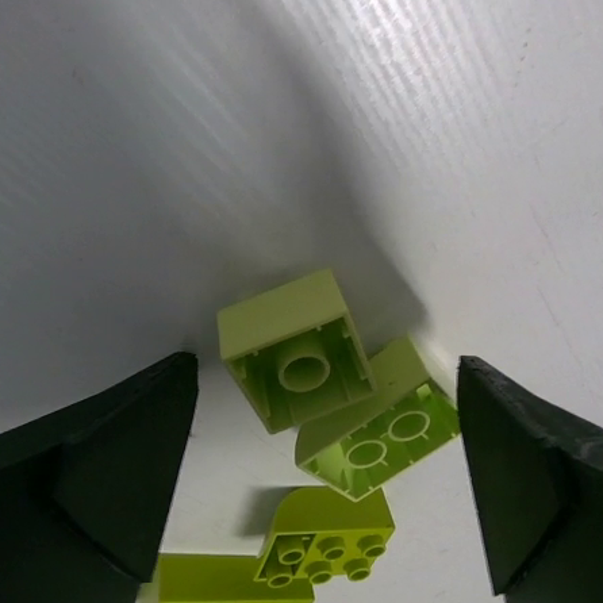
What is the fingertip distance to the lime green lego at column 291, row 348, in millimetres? 20 mm
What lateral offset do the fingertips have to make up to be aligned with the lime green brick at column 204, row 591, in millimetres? left by 47 mm
